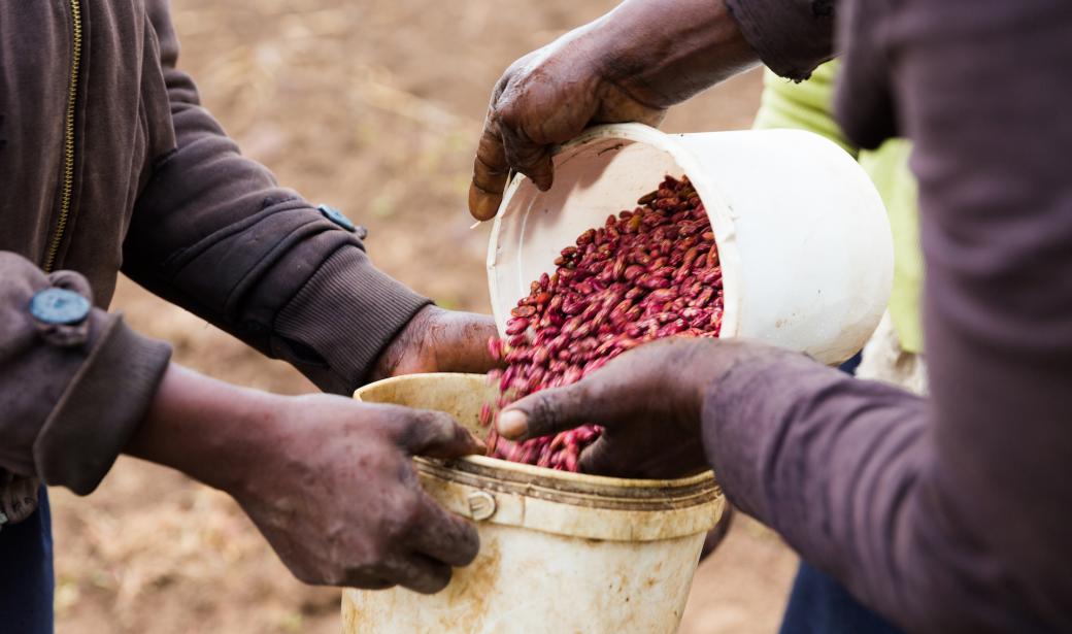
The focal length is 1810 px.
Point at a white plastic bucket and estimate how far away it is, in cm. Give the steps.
Position in the image: (755, 223)
Edges: (507, 191), (890, 256)
Span in the image = √((890 - 507)² + (256 - 191)²) = 388 px
Real span ≈ 22.0 cm
Distance = focal length × real span / span in the image = 1810 × 22.0 / 388 = 102.6 cm
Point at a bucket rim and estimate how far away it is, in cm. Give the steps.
Position in the image: (540, 472)
Edges: (354, 395), (717, 488)
Span in the image = √((717 - 354)² + (488 - 395)²) = 375 px
Real span ≈ 19.1 cm
Distance = focal length × real span / span in the image = 1810 × 19.1 / 375 = 92.2 cm
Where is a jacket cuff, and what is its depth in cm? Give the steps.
Position in the image: (100, 406)
Edges: (55, 484), (140, 336)
Span in the image = √((140 - 55)² + (484 - 336)²) = 171 px
Real span ≈ 8.1 cm
Distance = focal length × real span / span in the image = 1810 × 8.1 / 171 = 85.7 cm
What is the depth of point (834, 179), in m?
1.030
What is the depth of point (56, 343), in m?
0.850
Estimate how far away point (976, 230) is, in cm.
66.7
